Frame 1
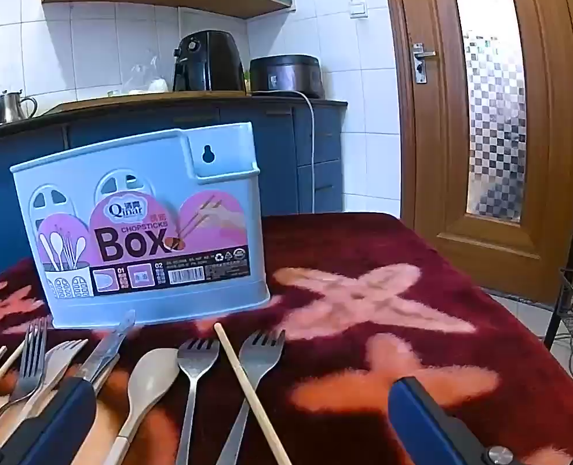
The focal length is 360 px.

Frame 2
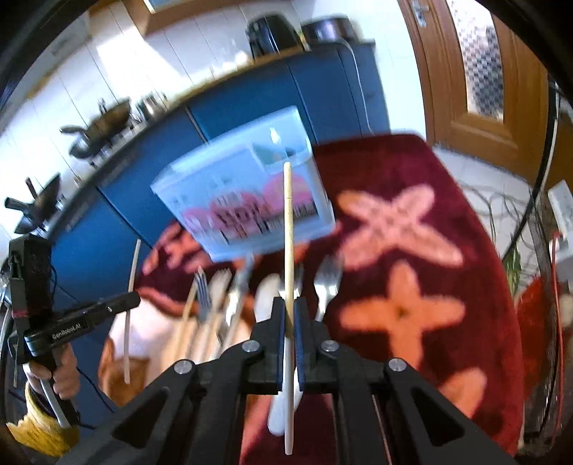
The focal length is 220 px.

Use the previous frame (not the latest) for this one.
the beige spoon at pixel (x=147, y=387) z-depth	16 centimeters
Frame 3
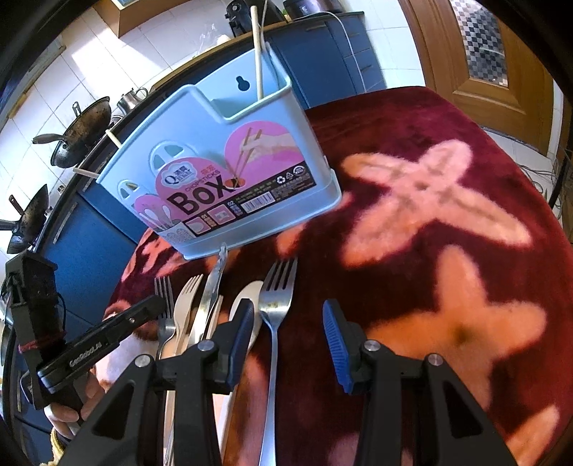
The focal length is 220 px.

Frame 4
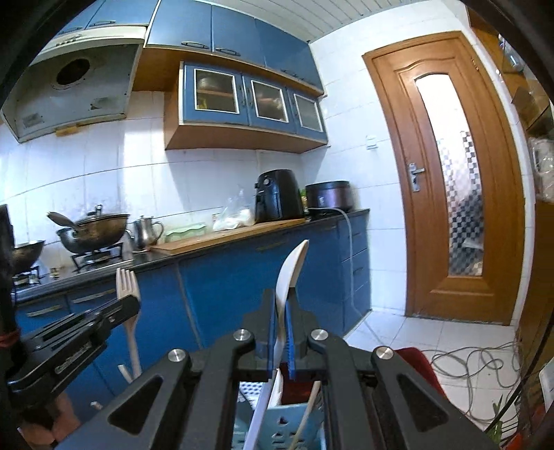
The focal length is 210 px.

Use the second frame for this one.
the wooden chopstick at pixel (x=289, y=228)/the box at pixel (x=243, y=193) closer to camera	the wooden chopstick
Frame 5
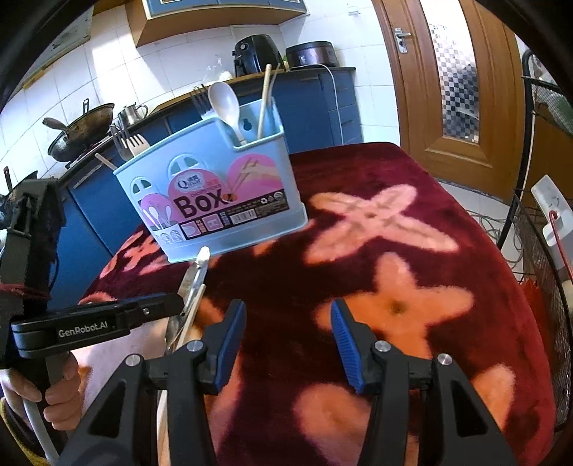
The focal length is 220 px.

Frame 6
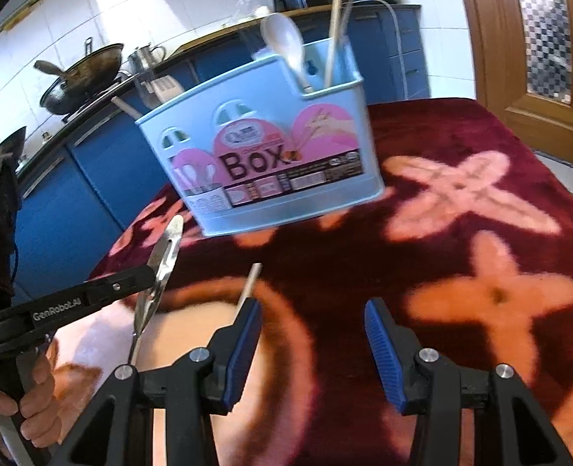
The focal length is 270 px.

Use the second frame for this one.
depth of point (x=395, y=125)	127 centimeters
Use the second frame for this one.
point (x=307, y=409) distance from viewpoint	14 centimeters
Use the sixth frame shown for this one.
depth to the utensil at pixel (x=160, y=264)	19 centimeters
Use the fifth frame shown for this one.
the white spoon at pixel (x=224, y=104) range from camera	19 centimeters
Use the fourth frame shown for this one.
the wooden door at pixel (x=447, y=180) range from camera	92 centimeters
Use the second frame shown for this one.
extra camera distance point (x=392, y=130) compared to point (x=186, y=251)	96 centimeters
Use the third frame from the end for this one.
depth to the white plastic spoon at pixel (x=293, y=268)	12 centimeters
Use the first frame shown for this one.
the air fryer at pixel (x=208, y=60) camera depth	114 centimeters
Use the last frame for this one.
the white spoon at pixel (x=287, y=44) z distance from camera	19 centimeters
